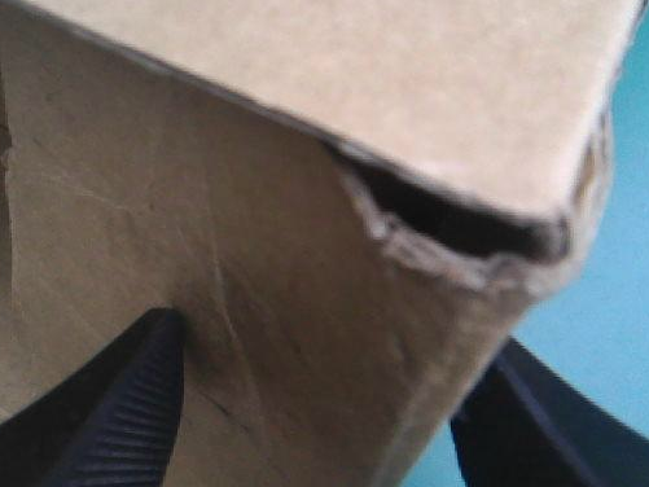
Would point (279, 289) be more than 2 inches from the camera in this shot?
yes

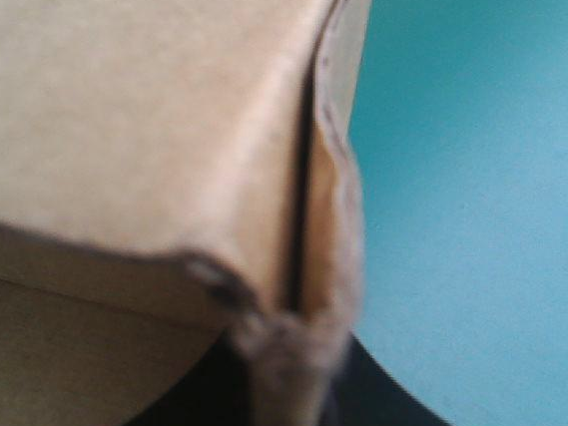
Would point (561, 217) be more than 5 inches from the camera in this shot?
yes

